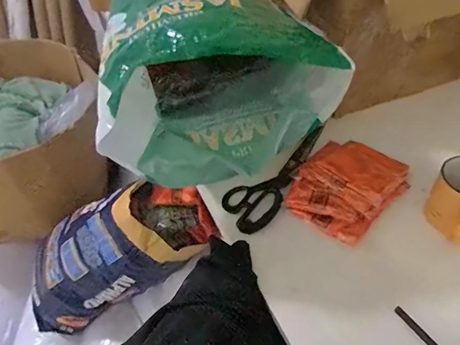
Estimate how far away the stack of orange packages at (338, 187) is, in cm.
62.8
